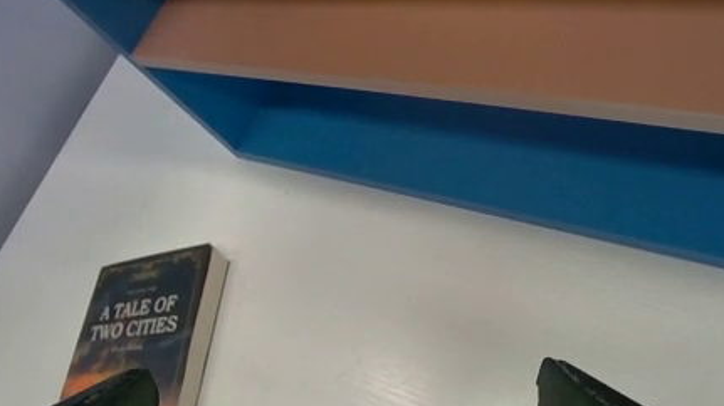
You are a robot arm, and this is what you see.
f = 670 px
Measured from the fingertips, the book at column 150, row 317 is 444 millimeters away.
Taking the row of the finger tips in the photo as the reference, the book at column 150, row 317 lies above it.
